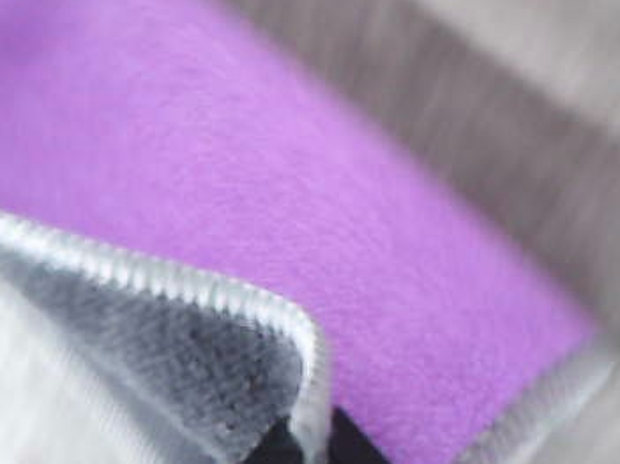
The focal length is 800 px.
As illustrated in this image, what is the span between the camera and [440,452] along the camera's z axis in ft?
0.506

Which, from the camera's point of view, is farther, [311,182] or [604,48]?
[311,182]

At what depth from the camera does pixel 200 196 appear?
193 millimetres

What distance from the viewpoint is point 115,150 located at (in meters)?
0.203

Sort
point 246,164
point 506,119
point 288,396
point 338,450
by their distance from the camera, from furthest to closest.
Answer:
point 246,164 > point 506,119 > point 288,396 > point 338,450

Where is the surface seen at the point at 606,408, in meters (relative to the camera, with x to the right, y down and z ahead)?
(0.061, 0.037, 0.165)

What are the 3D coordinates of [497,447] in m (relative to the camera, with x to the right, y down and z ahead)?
(0.036, 0.042, 0.154)

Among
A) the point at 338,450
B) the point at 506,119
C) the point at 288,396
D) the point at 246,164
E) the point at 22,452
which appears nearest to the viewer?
the point at 338,450

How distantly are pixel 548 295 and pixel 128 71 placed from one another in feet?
0.394

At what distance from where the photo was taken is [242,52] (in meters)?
0.206

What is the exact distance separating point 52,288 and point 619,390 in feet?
0.394

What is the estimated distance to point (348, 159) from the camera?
188 millimetres

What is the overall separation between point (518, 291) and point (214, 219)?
0.072 meters

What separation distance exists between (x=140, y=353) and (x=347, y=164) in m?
0.064

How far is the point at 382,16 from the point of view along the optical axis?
0.188 m

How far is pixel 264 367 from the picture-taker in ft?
0.489

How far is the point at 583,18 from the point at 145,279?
0.101 m

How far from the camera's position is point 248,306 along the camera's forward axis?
14.5 centimetres

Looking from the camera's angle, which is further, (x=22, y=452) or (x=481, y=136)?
(x=22, y=452)

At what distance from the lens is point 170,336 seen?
16.1 centimetres

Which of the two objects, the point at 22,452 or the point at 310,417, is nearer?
the point at 310,417

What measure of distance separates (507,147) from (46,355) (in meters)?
0.179

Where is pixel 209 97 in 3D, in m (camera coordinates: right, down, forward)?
(-0.025, -0.034, 0.202)
